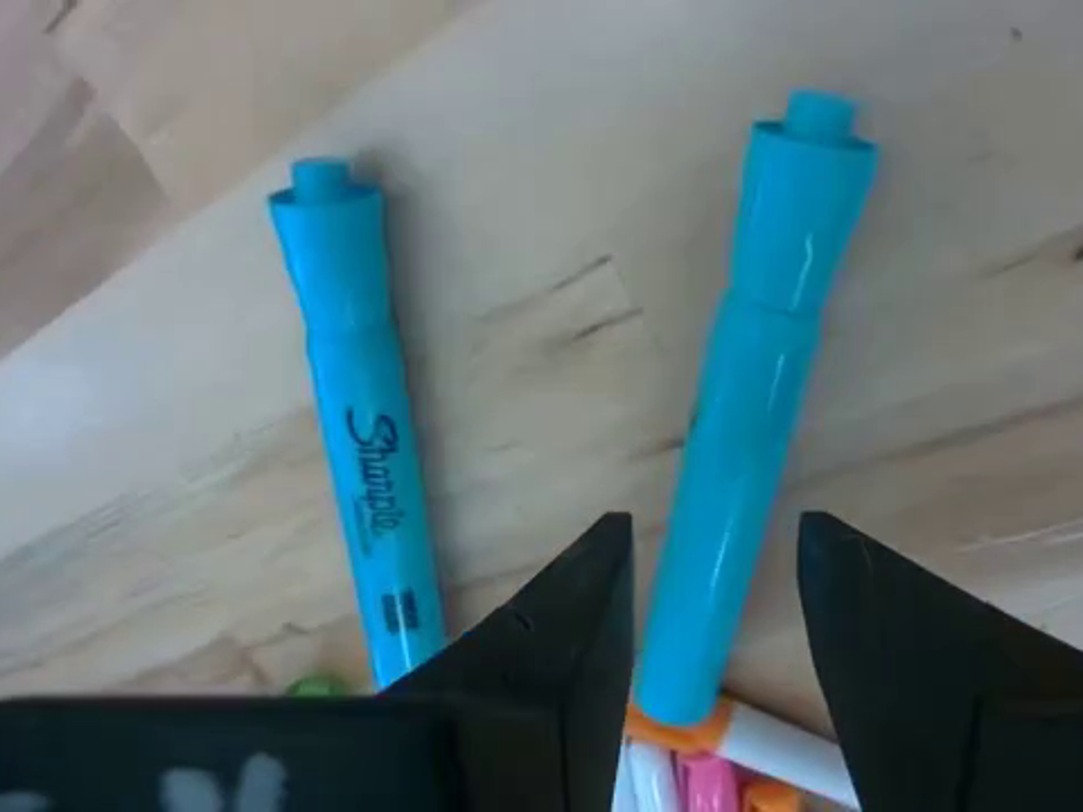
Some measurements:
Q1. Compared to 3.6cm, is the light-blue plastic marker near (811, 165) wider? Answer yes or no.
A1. No

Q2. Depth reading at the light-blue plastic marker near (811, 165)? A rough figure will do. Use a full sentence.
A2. The light-blue plastic marker near (811, 165) has a depth from the camera of 10cm.

